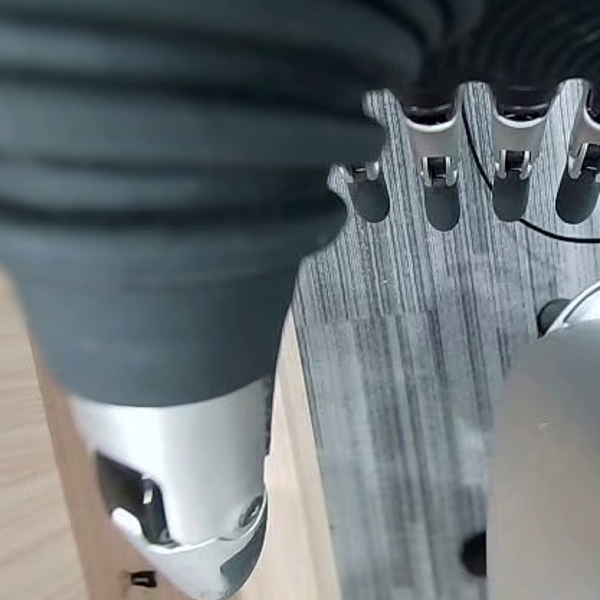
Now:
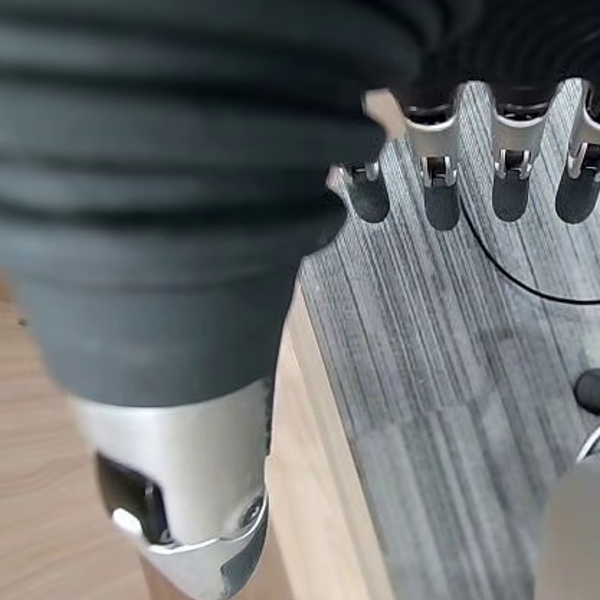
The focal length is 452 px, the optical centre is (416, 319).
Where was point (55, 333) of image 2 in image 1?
on the gripper
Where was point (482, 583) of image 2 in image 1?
[414, 486]
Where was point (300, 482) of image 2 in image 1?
hidden
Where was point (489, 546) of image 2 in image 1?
[425, 451]
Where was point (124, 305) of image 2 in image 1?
on the gripper
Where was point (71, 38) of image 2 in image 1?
on the gripper
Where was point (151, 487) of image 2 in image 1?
on the gripper
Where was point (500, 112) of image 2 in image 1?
on the gripper
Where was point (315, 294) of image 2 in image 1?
hidden
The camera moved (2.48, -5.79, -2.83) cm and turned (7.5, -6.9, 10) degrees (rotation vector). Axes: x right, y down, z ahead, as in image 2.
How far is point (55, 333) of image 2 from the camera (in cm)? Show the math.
Same point in image 1: it moves with the camera, so can't triangulate
Estimated depth ≈ 5.2 cm
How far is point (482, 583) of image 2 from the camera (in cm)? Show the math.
Same point in image 1: (414, 486)
Lens distortion: small
Without the rotation = (414, 486) rotated by (-7.5, 6.9, -10) degrees = (507, 552)
Shift in y = 552 − 583 = -31 px
Pixels from centre = 552 − 319 = 233 px
Depth = (focal length × move down − pixels from centre × move ahead) ÷ shift = (452 × (-5.79) − 233 × (-2.83)) ÷ (-31) = (-2617.08 − (-659.39)) ÷ (-31) = -1957.69 ÷ (-31) = 63.2 cm
